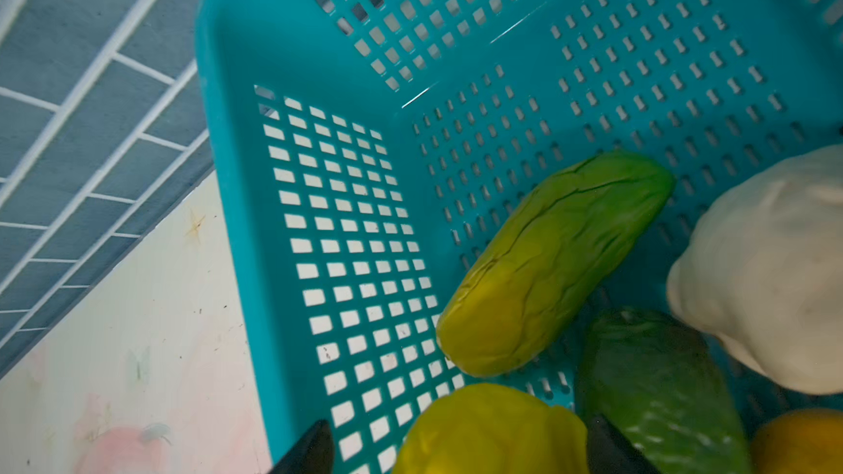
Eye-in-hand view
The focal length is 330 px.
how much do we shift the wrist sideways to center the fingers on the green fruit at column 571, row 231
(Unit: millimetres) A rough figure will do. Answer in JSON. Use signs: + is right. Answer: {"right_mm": 49}
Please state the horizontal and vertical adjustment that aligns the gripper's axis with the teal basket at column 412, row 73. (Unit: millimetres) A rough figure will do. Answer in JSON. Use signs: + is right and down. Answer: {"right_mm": -23, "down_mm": -85}
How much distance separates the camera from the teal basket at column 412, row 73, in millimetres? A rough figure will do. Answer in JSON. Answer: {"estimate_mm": 206}
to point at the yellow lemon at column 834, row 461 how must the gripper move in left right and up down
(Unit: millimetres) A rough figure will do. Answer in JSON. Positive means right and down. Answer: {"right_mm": 112, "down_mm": 8}
